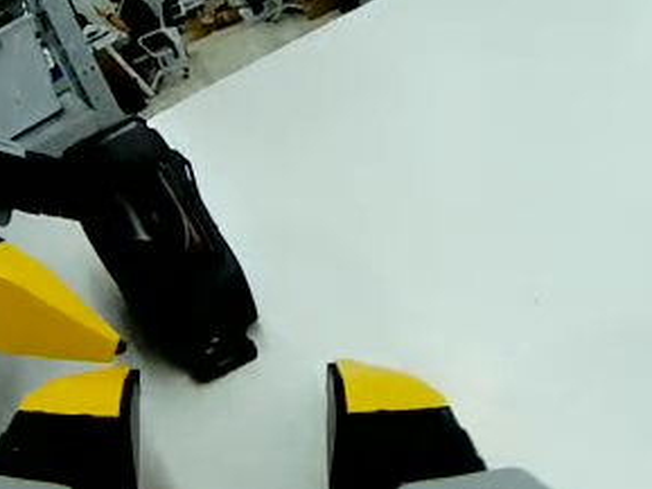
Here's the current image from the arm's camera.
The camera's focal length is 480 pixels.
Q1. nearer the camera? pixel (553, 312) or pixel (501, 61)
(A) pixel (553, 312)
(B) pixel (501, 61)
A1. A

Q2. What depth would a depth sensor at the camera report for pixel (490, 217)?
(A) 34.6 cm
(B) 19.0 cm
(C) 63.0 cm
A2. B

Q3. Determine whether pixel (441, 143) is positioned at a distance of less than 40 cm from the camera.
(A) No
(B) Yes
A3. B

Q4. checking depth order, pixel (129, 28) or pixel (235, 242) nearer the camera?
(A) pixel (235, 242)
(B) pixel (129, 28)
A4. A

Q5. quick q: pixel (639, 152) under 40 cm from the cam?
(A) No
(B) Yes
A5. B

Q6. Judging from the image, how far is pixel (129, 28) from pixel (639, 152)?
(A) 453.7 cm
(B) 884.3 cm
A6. A

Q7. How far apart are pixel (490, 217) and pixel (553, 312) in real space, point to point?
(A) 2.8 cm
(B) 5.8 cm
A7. B

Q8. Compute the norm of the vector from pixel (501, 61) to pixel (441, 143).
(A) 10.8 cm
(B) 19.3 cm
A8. A

